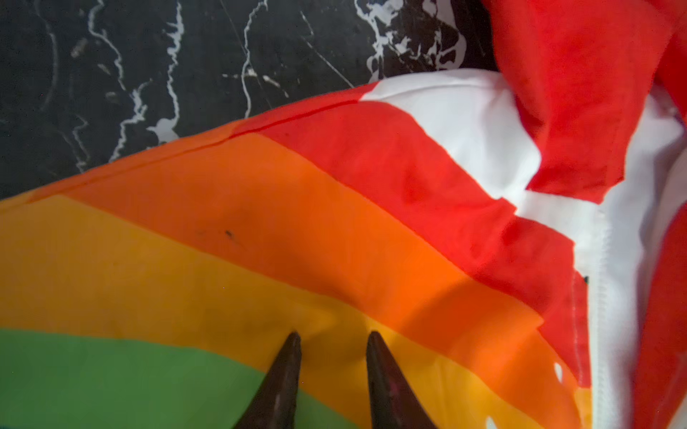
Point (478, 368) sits 0.10 metres from the camera.
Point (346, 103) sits 0.10 metres from the camera.
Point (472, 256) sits 0.10 metres from the camera.
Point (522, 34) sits 0.10 metres from the camera.
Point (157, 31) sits 0.09 metres from the camera.
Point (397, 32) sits 0.11 metres from the camera.
